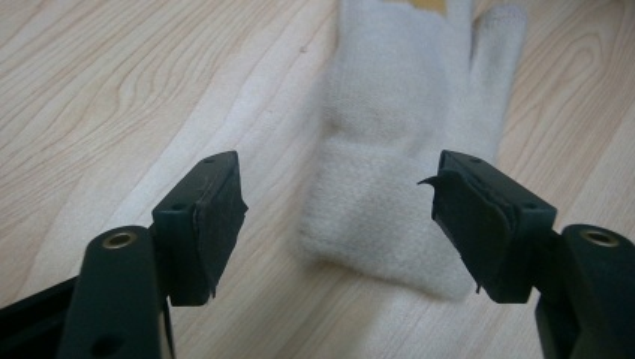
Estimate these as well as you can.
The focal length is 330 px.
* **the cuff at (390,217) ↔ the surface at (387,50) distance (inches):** 3.2
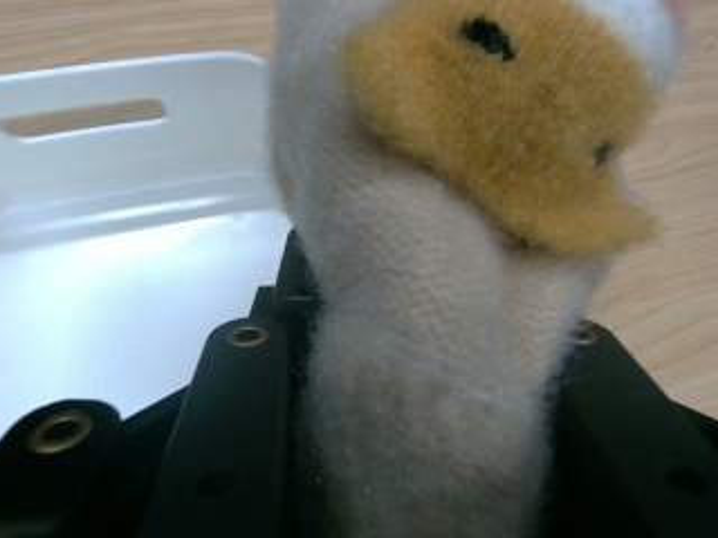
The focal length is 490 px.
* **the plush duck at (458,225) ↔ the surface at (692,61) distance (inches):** 14.7
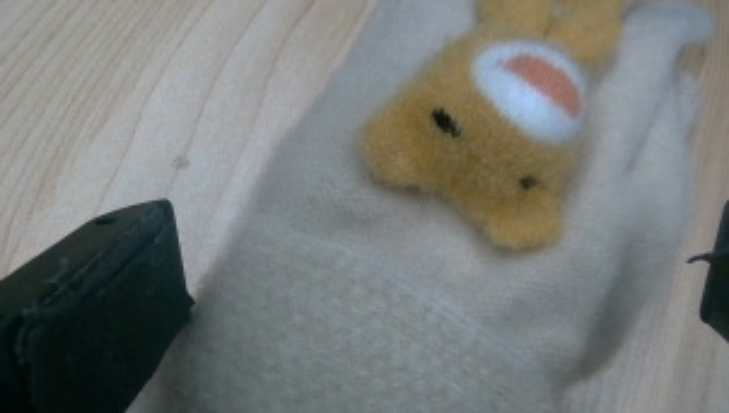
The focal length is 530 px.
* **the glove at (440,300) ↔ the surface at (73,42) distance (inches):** 5.5
